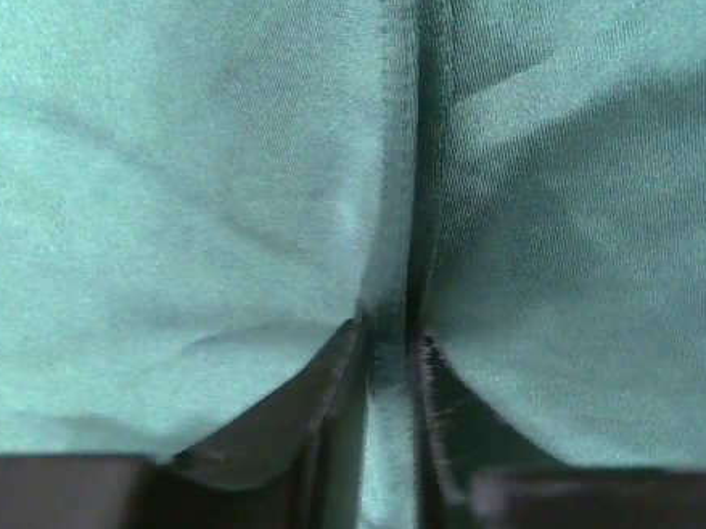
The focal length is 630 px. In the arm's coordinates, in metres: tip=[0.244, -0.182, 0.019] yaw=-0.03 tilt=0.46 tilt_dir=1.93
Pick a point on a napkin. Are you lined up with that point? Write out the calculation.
Napkin: pixel (140, 82)
Where the gripper would land: (391, 329)
Gap right in the picture ≈ -0.054 m
Gap up in the picture ≈ 0.057 m
Picture right, in the arm's axes = (cos(yaw), sin(yaw)) = (cos(-0.03), sin(-0.03)) = (1.000, -0.030)
Picture up, in the arm's axes = (-sin(yaw), cos(yaw)) = (0.030, 1.000)
Move = gap right × picture right + gap up × picture up = -0.054 × (1.000, -0.030) + 0.057 × (0.030, 1.000) = (-0.052, 0.059) m
New position = tip + move = (0.244, -0.182) + (-0.052, 0.059) = (0.192, -0.123) m
Length of the move = √((-0.052)² + 0.059²) = 0.079 m
Lined up (within 0.02 m)? 0.079 ≥ 0.02, so no
